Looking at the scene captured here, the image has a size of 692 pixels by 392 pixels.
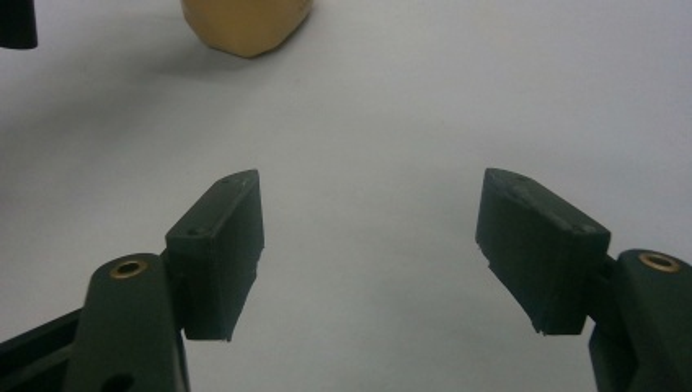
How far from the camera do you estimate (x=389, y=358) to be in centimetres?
13.2

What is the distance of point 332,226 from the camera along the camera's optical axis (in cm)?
16.2

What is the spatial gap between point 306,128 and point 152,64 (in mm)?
130

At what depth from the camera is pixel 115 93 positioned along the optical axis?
0.229 m

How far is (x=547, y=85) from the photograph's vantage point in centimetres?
18.8

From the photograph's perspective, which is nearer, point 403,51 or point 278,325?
point 278,325

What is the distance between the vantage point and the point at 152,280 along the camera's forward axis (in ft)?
0.214

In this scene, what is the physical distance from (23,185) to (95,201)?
52 mm

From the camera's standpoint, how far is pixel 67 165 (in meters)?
0.202

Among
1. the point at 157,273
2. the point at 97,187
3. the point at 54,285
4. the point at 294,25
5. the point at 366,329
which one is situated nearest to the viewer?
the point at 157,273

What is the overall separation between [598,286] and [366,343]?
0.087 meters

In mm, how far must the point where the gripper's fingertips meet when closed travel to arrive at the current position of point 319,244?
53

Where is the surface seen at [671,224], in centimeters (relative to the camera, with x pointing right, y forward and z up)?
(13.3, 14.4, -1.2)

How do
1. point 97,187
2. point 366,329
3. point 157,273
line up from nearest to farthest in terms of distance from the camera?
point 157,273 → point 366,329 → point 97,187

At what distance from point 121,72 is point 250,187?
0.210 m

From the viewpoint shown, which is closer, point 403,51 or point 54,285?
point 54,285

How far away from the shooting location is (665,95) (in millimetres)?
175

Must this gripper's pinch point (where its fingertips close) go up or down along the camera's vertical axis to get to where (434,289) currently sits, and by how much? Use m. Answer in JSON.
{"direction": "down", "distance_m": 0.031}

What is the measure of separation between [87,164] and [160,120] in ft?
0.154

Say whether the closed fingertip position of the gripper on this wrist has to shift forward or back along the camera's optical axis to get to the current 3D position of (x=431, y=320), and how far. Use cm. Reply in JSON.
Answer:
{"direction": "forward", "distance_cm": 2.4}

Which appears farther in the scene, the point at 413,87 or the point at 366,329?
the point at 413,87

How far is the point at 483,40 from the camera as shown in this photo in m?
0.210

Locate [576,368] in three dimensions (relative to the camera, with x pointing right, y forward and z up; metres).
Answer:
(0.081, 0.123, -0.060)

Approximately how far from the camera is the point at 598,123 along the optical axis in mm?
172

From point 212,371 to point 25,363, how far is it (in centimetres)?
8.8

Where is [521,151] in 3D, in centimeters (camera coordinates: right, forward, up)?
(8.5, 17.0, 2.1)

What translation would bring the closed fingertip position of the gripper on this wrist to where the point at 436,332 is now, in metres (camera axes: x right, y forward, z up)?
(0.026, 0.022, -0.045)
